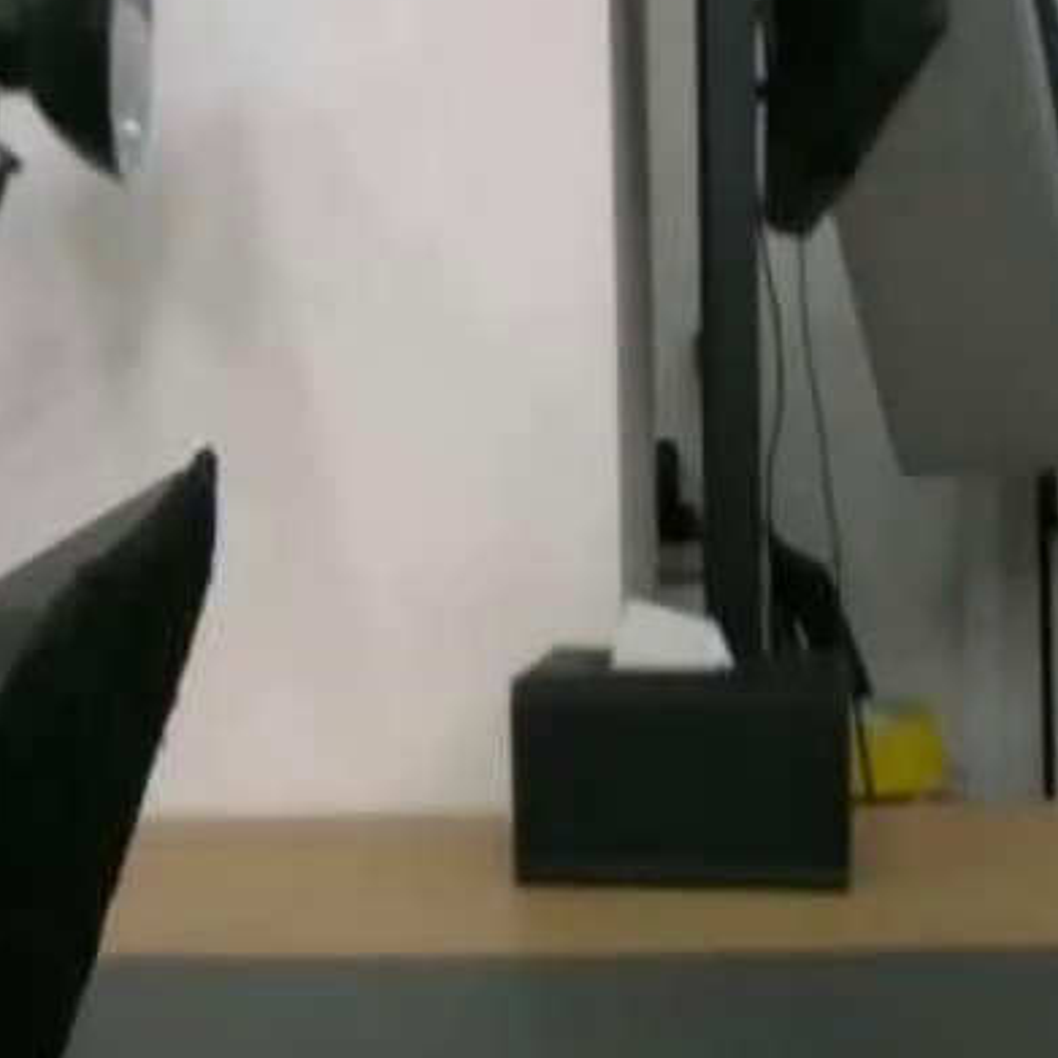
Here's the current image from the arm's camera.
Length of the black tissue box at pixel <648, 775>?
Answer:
20 cm
